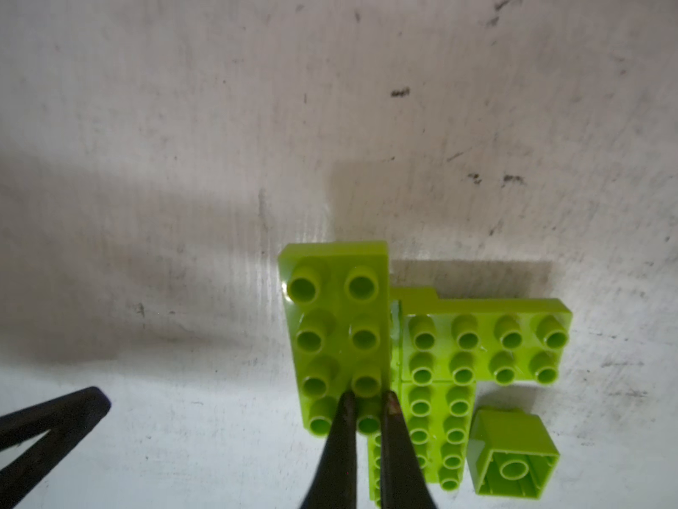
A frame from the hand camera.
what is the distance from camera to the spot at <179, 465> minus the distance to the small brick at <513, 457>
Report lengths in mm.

54 mm

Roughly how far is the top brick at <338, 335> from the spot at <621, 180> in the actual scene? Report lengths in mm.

124 mm

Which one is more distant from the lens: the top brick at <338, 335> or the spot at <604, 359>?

the spot at <604, 359>

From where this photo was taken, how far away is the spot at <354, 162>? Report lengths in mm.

109 mm

